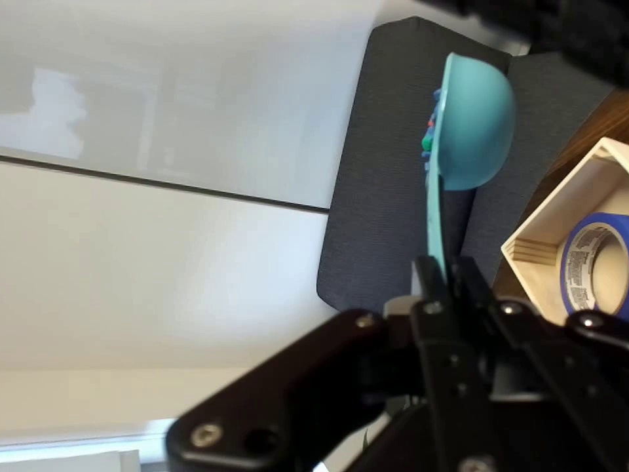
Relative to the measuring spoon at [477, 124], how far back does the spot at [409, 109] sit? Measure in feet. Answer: Roughly 4.0 ft farther from the camera.
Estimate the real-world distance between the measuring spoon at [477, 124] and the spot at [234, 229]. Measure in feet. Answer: About 4.7 ft apart.
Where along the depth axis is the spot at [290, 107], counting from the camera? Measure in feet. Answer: I'd estimate 5.0 ft.
